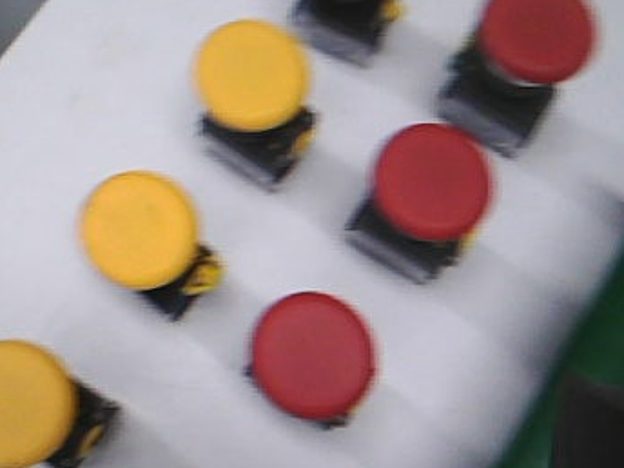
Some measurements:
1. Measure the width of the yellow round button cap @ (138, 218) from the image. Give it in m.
0.036 meters.
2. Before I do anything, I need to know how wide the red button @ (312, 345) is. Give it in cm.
3.6 centimeters.
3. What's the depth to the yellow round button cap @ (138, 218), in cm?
27.6 centimeters.
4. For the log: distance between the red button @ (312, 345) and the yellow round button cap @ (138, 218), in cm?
6.7 centimeters.
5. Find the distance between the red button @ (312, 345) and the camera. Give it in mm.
265 millimeters.
